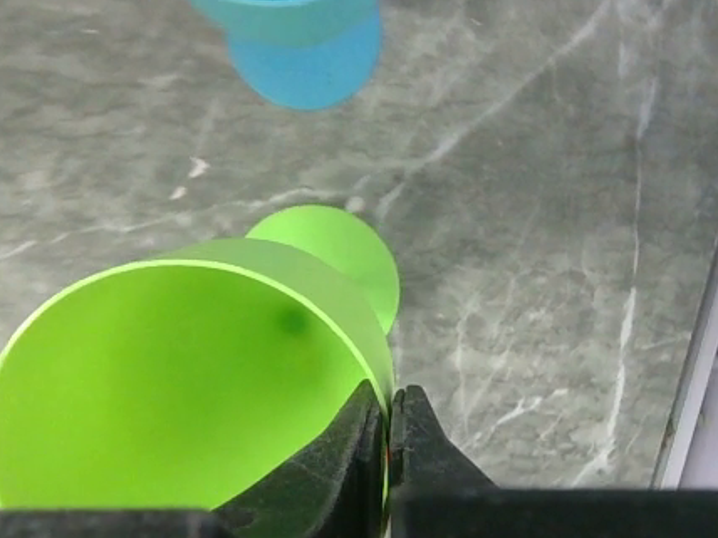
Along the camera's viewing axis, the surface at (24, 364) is 14.0 cm out.
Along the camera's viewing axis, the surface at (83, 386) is 15.8 cm out.
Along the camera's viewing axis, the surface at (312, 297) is 13.4 cm out.
